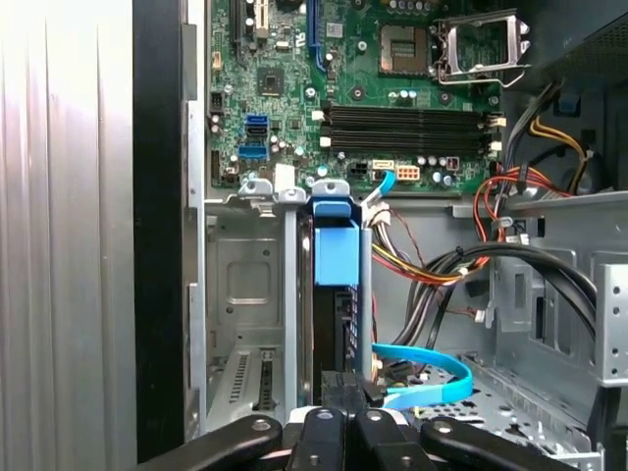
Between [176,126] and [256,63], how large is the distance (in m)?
0.188

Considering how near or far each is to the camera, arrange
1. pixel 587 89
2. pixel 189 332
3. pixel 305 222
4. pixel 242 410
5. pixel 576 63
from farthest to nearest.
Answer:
pixel 587 89 > pixel 576 63 > pixel 242 410 > pixel 305 222 > pixel 189 332

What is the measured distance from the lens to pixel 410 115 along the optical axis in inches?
12.68

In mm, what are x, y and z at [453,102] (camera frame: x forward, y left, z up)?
(333, -121, 119)

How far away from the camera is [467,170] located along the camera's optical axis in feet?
1.101

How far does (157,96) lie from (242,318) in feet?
0.714

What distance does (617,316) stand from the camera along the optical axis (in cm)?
19.0

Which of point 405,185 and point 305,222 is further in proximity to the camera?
point 405,185

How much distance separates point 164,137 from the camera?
0.155m

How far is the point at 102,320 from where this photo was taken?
12.72 inches

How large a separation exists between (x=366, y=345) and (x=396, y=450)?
0.325ft

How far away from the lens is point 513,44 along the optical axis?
31.1cm

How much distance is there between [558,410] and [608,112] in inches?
10.79

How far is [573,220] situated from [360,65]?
0.659ft

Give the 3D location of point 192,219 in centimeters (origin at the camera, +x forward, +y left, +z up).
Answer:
(16.5, 5.1, 0.9)

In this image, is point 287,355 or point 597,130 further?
point 597,130

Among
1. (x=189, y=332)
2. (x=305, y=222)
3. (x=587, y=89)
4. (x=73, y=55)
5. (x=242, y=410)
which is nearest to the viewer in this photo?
(x=189, y=332)

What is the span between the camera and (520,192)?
0.303m

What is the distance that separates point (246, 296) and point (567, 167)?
314 millimetres

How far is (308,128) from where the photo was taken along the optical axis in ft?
1.049

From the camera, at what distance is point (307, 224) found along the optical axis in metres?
0.189

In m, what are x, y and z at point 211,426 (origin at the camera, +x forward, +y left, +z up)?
(0.193, 0.051, -0.093)

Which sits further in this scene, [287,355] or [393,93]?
[393,93]
